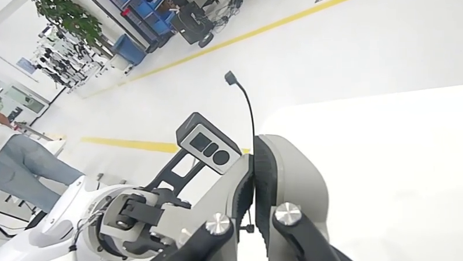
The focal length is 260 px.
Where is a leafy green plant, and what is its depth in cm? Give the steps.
Pixel: (57, 7)
Edge pixels: (64, 30), (78, 4)
Size in pixels = √((78 - 64)² + (30 - 4)²) = 30 px
True size ≈ 52.7 cm
Distance = focal length × true size / size in pixels = 260 × 52.7 / 30 = 456.7 cm
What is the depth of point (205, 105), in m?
2.565
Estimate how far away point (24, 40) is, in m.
5.446
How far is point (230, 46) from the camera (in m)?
3.022
